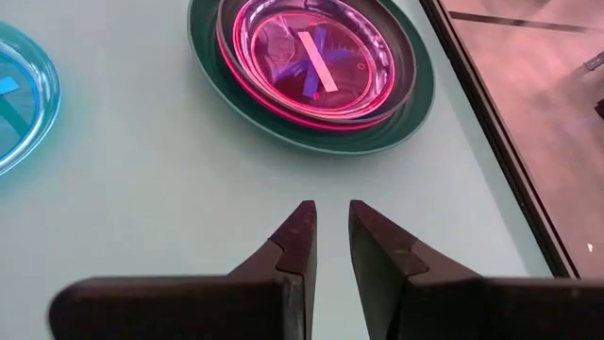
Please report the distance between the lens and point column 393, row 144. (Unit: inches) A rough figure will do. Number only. 11
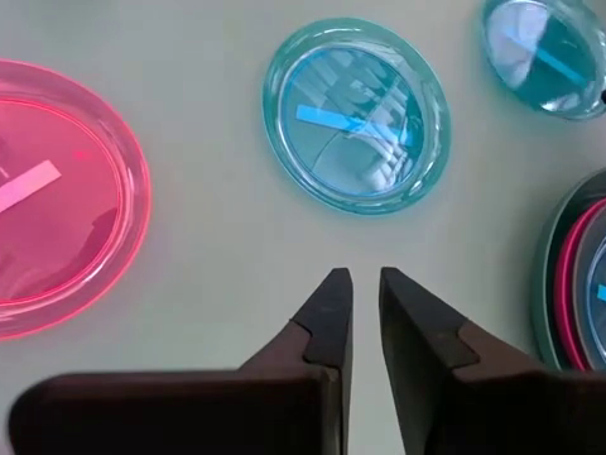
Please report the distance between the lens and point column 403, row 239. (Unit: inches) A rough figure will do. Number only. 13
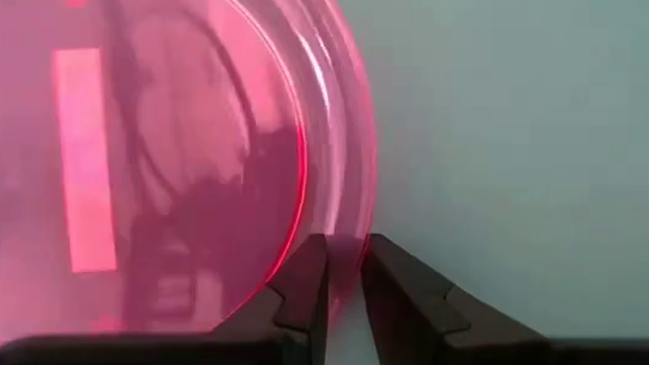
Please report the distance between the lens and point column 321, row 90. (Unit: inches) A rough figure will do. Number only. 5
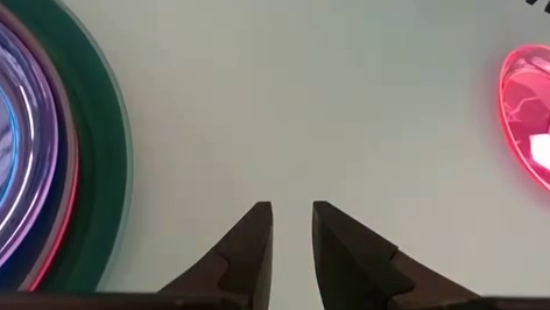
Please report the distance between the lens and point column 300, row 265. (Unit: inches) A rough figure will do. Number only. 9
